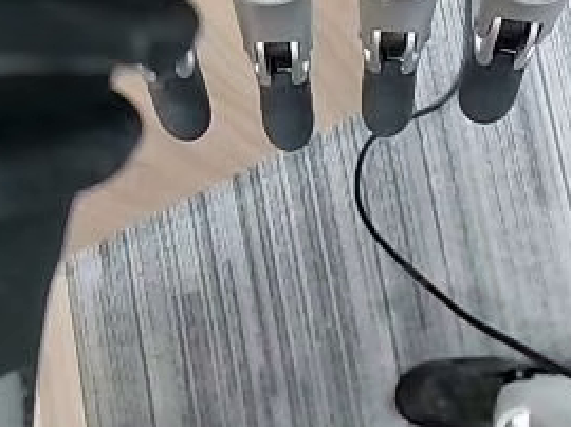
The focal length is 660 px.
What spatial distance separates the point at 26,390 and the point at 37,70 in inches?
1.64

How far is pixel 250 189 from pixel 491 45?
517 mm

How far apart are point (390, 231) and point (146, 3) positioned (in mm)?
568

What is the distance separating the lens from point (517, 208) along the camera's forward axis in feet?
1.922

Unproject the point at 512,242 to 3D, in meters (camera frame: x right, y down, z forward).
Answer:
(0.194, 0.026, 0.583)

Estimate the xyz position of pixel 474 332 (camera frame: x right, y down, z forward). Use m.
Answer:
(0.163, 0.104, 0.579)

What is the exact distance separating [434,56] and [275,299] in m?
0.268

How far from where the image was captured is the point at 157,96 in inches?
6.57

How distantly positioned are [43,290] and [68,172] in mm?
18

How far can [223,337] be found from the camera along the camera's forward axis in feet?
2.136

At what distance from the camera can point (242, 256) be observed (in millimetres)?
659

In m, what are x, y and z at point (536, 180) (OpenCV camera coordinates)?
(0.213, -0.027, 0.585)

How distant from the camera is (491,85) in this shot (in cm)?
17.4

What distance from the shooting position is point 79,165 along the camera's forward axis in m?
0.061

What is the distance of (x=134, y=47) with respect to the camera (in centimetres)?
6.2

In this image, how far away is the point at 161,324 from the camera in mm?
674

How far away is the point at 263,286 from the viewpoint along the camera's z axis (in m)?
0.647
